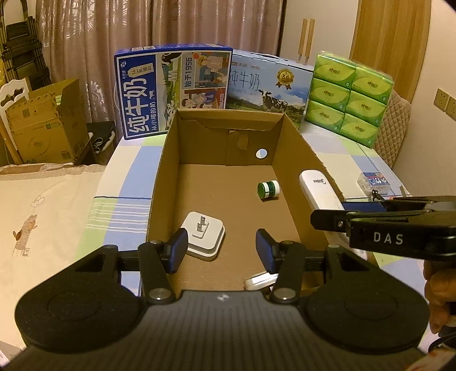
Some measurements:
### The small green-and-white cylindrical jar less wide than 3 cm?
No.

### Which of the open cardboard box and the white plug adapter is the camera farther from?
open cardboard box

